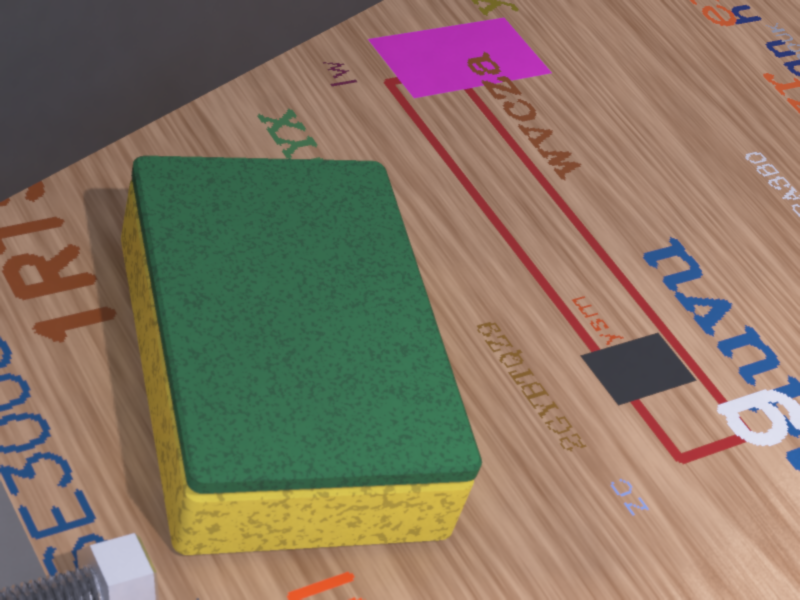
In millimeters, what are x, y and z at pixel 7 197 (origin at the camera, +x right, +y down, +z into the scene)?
(-106, -28, 435)

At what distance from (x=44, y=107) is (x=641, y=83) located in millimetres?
213

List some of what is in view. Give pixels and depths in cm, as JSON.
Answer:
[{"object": "sponge", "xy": [291, 357], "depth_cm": 37.9}]

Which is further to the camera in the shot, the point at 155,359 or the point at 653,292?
the point at 653,292

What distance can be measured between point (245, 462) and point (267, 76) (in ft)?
0.59

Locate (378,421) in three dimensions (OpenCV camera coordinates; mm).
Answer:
(-5, 28, 372)

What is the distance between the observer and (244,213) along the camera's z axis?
1.343ft

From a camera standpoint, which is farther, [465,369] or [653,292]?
[653,292]

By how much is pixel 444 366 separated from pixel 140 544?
0.09 metres

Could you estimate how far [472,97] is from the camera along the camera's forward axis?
0.52m

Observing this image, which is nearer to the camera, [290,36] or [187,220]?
[187,220]

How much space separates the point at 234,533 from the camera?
366 millimetres

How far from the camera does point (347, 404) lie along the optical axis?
373 millimetres

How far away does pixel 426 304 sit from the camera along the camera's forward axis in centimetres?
40.2

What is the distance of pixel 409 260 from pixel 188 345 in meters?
0.07

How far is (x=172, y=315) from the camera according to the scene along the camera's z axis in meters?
0.38

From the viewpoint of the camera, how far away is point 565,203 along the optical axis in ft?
1.61

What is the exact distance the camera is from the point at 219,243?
400 millimetres
